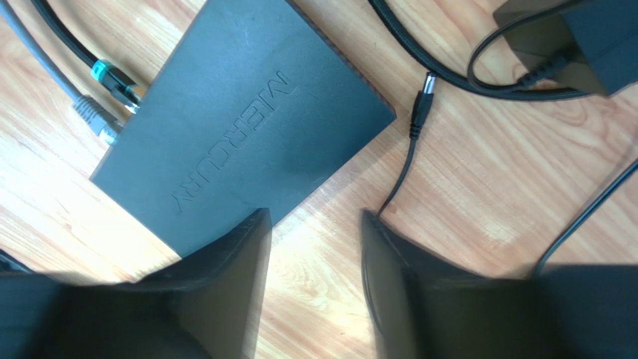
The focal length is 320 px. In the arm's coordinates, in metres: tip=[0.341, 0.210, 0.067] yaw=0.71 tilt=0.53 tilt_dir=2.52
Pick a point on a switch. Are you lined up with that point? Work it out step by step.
Switch: at (239, 120)
Spot straight below the gripper: (326, 176)
Offset right in the picture: about -0.041 m
Offset up in the picture: about 0.039 m
Picture right, in the arm's axes = (cos(yaw), sin(yaw)) = (cos(0.71), sin(0.71)) = (0.758, 0.652)
Picture up, in the arm's axes = (-sin(yaw), cos(yaw)) = (-0.652, 0.758)
Move = offset right * picture right + offset up * picture up = -0.041 * (0.758, 0.652) + 0.039 * (-0.652, 0.758) = (-0.057, 0.003) m
Goal = tip + move = (0.341, 0.210) + (-0.057, 0.003) = (0.284, 0.213) m
Distance to move = sqrt((-0.057)^2 + 0.003^2) = 0.057 m
Lined up (within 0.02 m)? 0.057 >= 0.02, so no
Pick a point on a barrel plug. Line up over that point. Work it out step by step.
Barrel plug: at (421, 93)
Spot straight below the gripper: (326, 176)
Offset right in the picture: about 0.050 m
Offset up in the picture: about 0.051 m
Picture right, in the arm's axes = (cos(yaw), sin(yaw)) = (cos(0.71), sin(0.71)) = (0.758, 0.652)
Picture up, in the arm's axes = (-sin(yaw), cos(yaw)) = (-0.652, 0.758)
Move = offset right * picture right + offset up * picture up = 0.050 * (0.758, 0.652) + 0.051 * (-0.652, 0.758) = (0.005, 0.071) m
Goal = tip + move = (0.341, 0.210) + (0.005, 0.071) = (0.346, 0.281) m
Distance to move = sqrt(0.005^2 + 0.071^2) = 0.071 m
Already lined up (within 0.02 m)? 0.071 >= 0.02, so no
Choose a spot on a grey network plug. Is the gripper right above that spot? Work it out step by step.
Grey network plug: at (95, 116)
Spot straight below the gripper: (326, 176)
Offset right in the picture: about -0.134 m
Offset up in the picture: about 0.039 m
Picture right, in the arm's axes = (cos(yaw), sin(yaw)) = (cos(0.71), sin(0.71)) = (0.758, 0.652)
Picture up, in the arm's axes = (-sin(yaw), cos(yaw)) = (-0.652, 0.758)
Move = offset right * picture right + offset up * picture up = -0.134 * (0.758, 0.652) + 0.039 * (-0.652, 0.758) = (-0.127, -0.058) m
Goal = tip + move = (0.341, 0.210) + (-0.127, -0.058) = (0.214, 0.152) m
Distance to move = sqrt((-0.127)^2 + (-0.058)^2) = 0.140 m
Lined up (within 0.02 m)? 0.140 >= 0.02, so no
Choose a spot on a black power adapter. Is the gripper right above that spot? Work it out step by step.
Black power adapter: at (591, 33)
Spot straight below the gripper: (326, 176)
Offset right in the picture: about 0.095 m
Offset up in the picture: about 0.075 m
Picture right, in the arm's axes = (cos(yaw), sin(yaw)) = (cos(0.71), sin(0.71)) = (0.758, 0.652)
Picture up, in the arm's axes = (-sin(yaw), cos(yaw)) = (-0.652, 0.758)
Move = offset right * picture right + offset up * picture up = 0.095 * (0.758, 0.652) + 0.075 * (-0.652, 0.758) = (0.023, 0.119) m
Goal = tip + move = (0.341, 0.210) + (0.023, 0.119) = (0.364, 0.329) m
Distance to move = sqrt(0.023^2 + 0.119^2) = 0.121 m
Lined up (within 0.02 m)? 0.121 >= 0.02, so no
